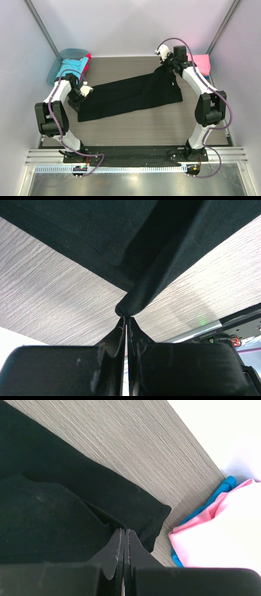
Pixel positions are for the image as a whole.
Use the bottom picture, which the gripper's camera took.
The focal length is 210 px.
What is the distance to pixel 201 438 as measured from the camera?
40.3cm

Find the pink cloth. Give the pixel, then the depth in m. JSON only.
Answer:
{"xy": [226, 531], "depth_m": 0.325}

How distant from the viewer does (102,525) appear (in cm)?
31.7

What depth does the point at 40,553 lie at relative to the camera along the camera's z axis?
282mm

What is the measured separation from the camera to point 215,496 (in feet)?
1.285

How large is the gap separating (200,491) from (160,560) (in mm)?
148

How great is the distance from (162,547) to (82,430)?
0.225m

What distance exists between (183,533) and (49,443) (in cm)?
23.5

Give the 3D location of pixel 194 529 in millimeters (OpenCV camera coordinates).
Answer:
(96, 48, 318)

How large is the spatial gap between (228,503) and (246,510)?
0.042 m

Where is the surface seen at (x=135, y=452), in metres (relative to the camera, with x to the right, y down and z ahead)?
(0.009, -0.074, 0.352)

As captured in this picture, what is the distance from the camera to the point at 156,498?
13.69 inches

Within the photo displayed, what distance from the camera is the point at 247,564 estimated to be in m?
0.353

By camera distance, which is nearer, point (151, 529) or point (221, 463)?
point (151, 529)

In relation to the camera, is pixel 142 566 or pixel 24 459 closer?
pixel 142 566

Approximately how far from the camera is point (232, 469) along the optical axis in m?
0.421

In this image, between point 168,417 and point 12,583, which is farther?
point 168,417

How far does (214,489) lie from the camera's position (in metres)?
0.413
